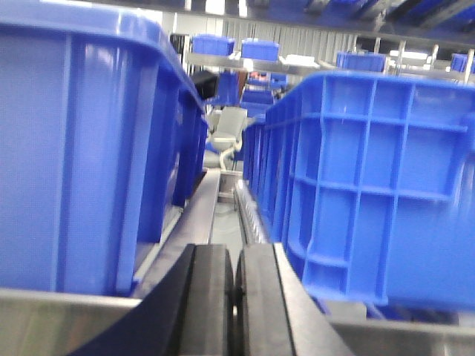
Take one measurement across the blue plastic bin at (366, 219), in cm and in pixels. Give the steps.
True size ≈ 15.3 cm
Edges: (366, 73), (366, 301)
Apparent size = 301 − 73 = 228 px
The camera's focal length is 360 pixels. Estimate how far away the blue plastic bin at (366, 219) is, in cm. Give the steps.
Distance = focal length × true size ÷ apparent size = 360 × 15.3 ÷ 228 = 24.2 cm
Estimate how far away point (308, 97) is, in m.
0.267
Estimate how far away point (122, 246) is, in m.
0.225
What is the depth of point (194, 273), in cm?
9.2
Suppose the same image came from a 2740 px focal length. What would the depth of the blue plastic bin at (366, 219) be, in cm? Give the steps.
Distance = focal length × true size ÷ apparent size = 2740 × 15.3 ÷ 228 = 183.9 cm
